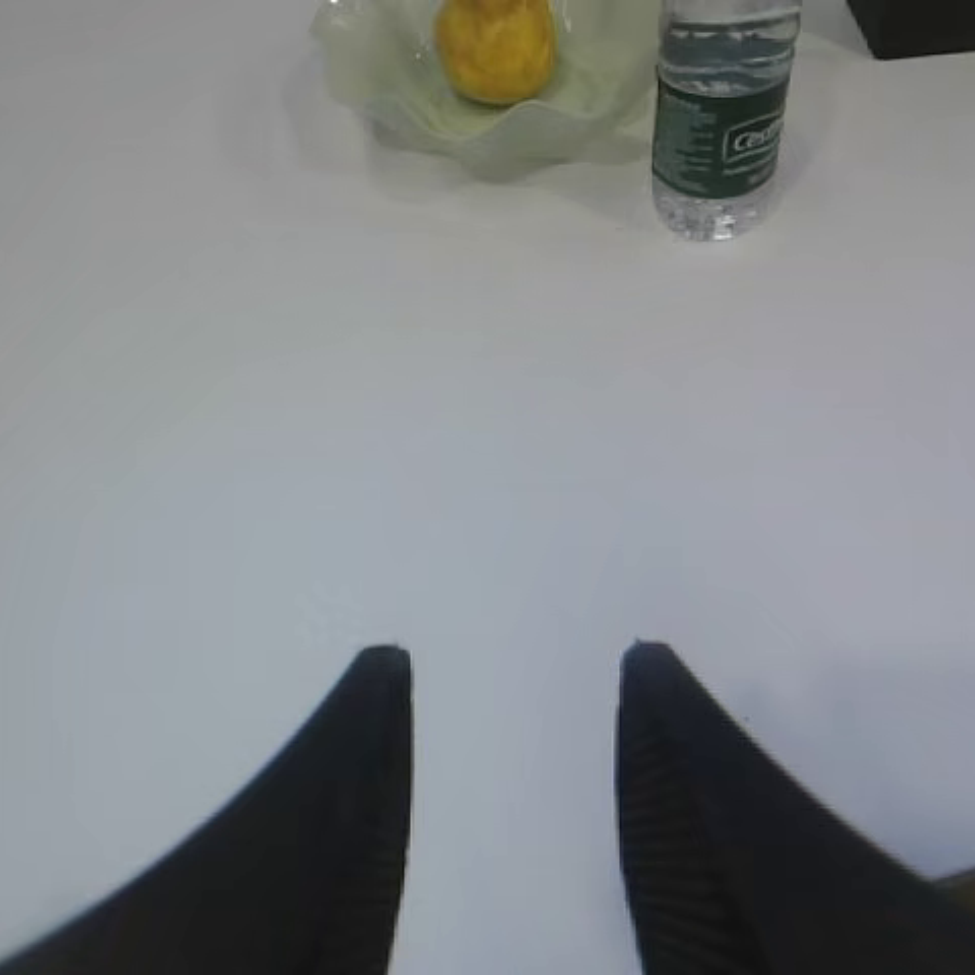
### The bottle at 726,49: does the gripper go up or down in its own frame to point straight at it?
Up.

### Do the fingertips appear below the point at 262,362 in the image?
Yes.

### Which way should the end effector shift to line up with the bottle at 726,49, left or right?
Right.

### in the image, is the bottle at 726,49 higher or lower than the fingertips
Higher.

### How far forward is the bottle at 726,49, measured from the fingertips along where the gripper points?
35.0 centimetres.

